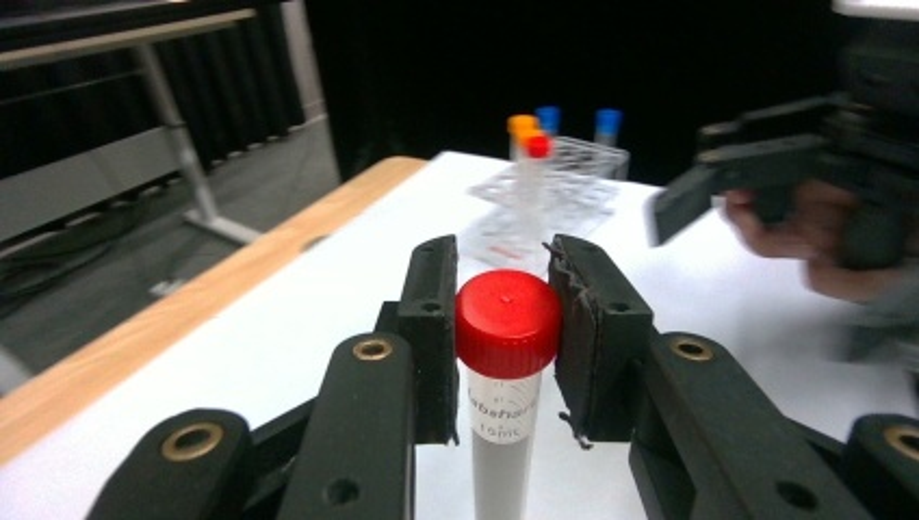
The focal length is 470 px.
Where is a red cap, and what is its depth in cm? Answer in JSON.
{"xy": [508, 308], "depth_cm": 9.2}
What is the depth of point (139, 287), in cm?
152.0
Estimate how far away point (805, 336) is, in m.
0.35
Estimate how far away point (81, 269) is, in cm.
160.9
